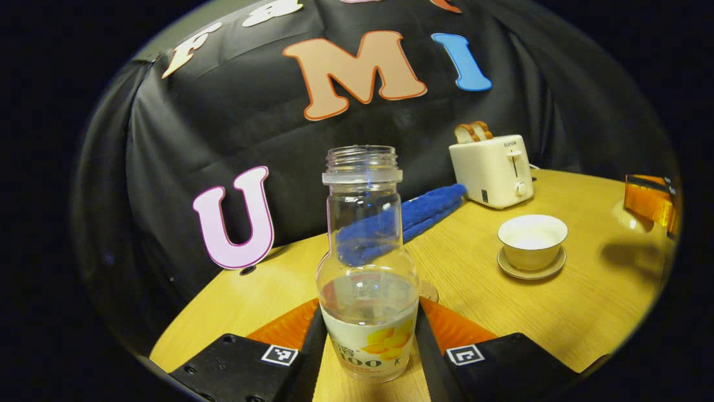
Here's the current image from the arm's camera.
Camera-to-spot at pixel column 251, row 136 range, in centimetres? Use a full sentence.
The spot at pixel column 251, row 136 is at a depth of 48.2 cm.
Quick one: depth of the spot at pixel column 358, row 258, in centimetres? Use a full sentence.
In camera coordinates, the spot at pixel column 358, row 258 has a depth of 9.7 cm.
For the spot at pixel column 479, row 185 and the spot at pixel column 288, row 138, whose distance to the camera is larger? Use a full sentence.
Of the spot at pixel column 479, row 185 and the spot at pixel column 288, row 138, the one sitting further away is the spot at pixel column 288, row 138.
